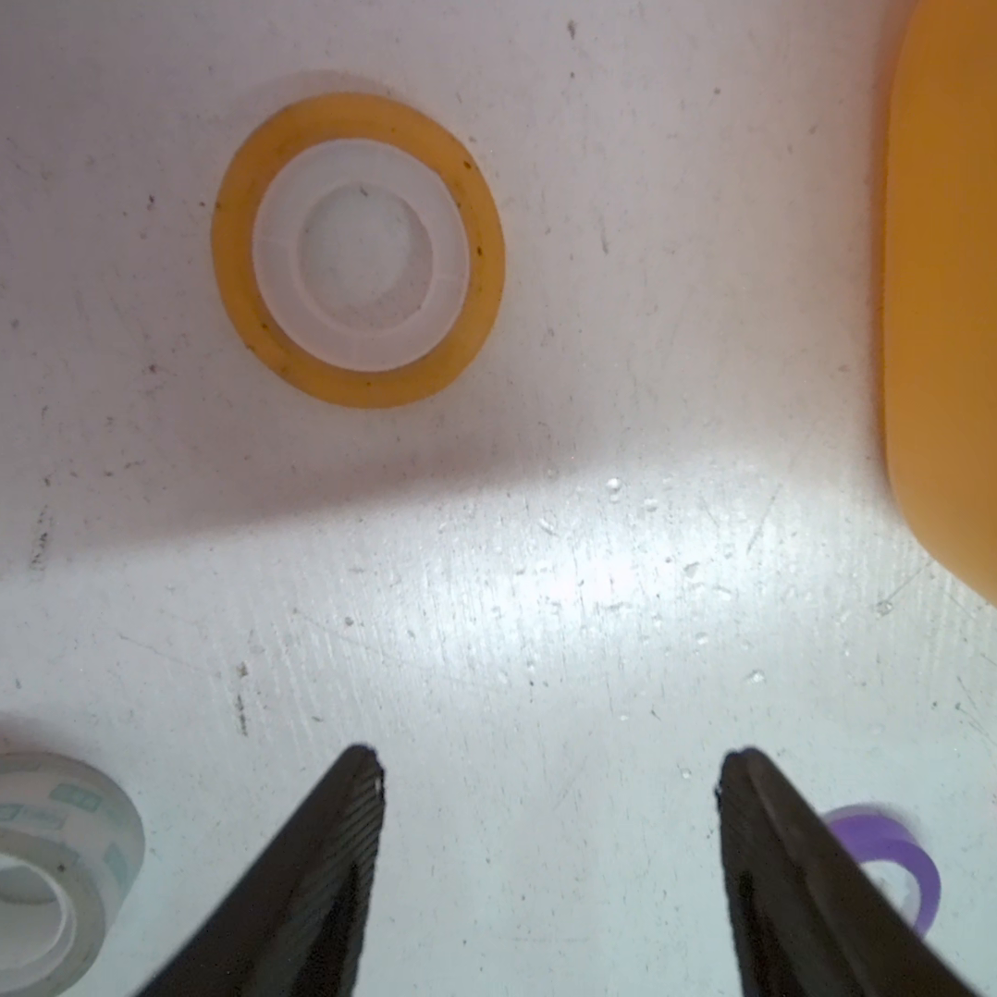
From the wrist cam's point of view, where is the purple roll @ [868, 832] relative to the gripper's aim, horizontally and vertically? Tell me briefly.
Just 0.093m right and 0.089m down.
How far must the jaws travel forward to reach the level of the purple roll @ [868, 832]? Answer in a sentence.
That'd be 0.049m.
